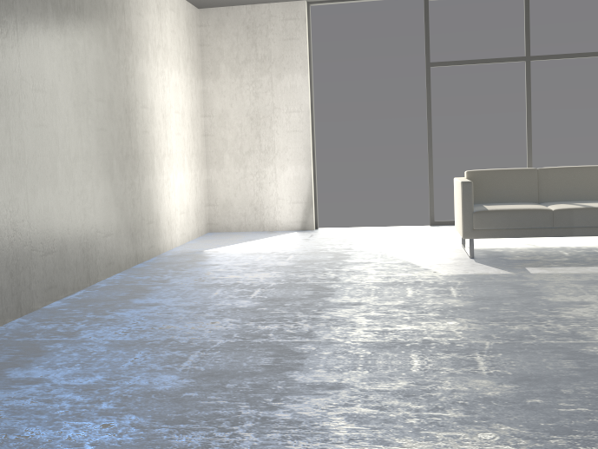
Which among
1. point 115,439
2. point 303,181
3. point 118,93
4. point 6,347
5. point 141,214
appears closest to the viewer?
point 115,439

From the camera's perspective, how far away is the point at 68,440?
239 centimetres

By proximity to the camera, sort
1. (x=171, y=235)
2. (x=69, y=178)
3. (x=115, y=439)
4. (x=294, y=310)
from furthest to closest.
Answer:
(x=171, y=235), (x=69, y=178), (x=294, y=310), (x=115, y=439)

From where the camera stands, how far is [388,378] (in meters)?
2.97

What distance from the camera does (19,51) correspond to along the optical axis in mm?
4333

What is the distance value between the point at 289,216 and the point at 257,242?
3.58ft

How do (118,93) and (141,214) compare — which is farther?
(141,214)

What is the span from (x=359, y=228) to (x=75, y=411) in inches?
238

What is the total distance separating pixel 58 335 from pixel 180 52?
4486 millimetres

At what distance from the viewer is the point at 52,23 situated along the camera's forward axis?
4.77 metres

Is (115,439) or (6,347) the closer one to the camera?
(115,439)

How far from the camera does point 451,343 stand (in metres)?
3.46

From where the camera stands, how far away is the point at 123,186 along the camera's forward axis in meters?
5.99

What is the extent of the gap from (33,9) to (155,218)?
2.60 m

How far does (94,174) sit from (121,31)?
132cm

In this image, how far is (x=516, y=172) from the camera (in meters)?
6.46

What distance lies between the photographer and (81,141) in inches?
204

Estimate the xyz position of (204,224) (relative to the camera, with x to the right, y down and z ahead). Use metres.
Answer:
(-1.05, 0.00, 8.49)

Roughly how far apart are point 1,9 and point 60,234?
56.5 inches

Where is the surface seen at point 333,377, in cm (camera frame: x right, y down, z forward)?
(13, 59, 300)

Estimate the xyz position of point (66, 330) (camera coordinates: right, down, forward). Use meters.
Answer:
(-1.20, 0.55, 3.93)

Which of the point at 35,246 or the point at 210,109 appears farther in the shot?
the point at 210,109

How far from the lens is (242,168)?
8.56m
